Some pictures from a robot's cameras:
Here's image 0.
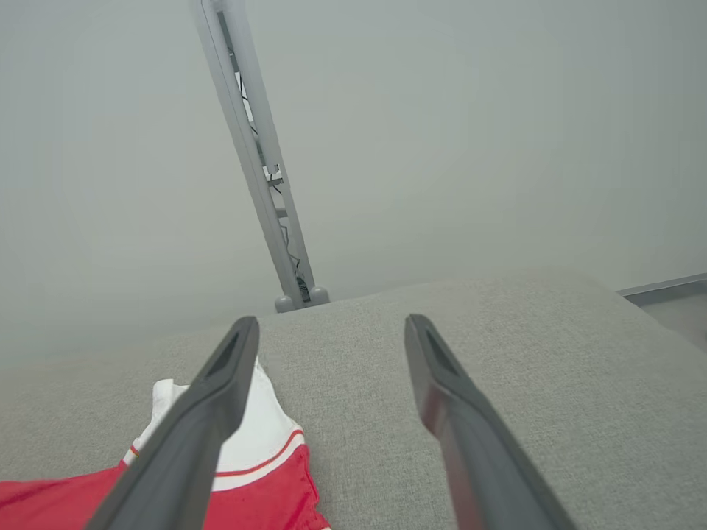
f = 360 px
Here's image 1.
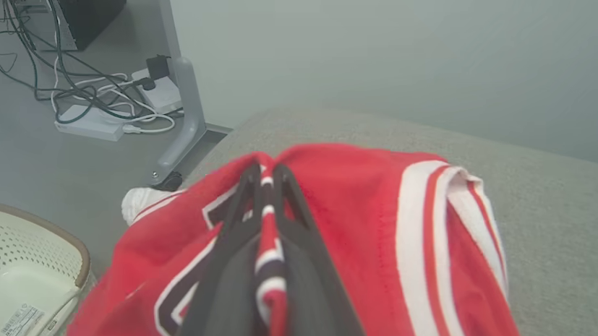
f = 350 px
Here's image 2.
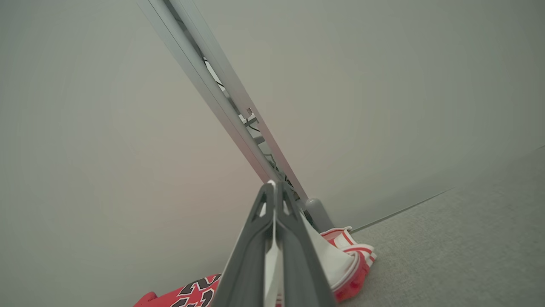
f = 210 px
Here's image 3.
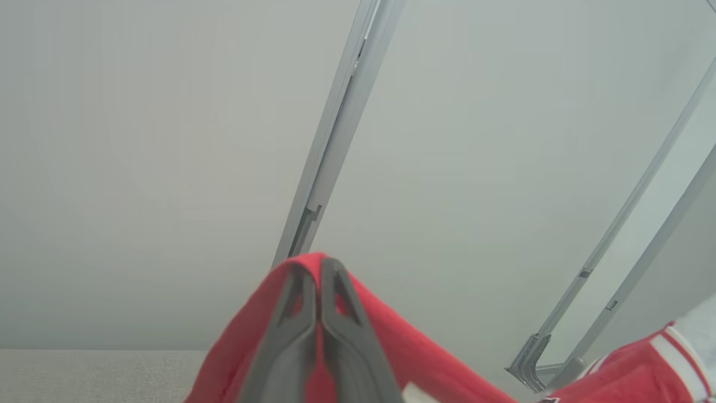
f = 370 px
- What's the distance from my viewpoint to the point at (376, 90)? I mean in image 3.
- It's about 26.3 inches away.
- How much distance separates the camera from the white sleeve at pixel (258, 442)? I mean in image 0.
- It's about 9.9 inches away.
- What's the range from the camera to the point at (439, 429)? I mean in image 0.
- Looks like 3.1 inches.
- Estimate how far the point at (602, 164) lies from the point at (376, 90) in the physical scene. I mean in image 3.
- ~28.1 inches
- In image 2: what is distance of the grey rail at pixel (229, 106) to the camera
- Roughly 15.5 inches from the viewpoint.
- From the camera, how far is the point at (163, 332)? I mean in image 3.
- Looks like 24.7 inches.
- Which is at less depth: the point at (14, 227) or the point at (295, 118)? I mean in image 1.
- The point at (295, 118) is closer.
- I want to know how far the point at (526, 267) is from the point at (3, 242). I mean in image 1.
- ~27.8 inches
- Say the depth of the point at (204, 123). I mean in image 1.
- 31.0 inches.
